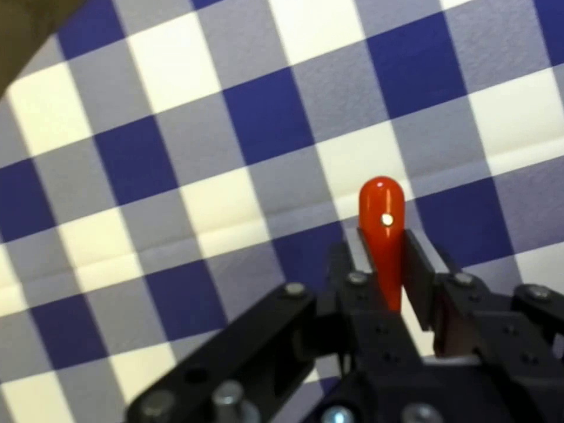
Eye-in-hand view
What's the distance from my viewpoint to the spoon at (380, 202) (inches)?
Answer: 6.5
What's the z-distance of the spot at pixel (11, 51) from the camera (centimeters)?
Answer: 25.8
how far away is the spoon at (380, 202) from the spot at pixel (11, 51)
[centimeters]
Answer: 23.3
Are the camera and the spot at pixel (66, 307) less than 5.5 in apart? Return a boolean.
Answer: False
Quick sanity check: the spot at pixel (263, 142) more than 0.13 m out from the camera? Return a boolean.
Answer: True
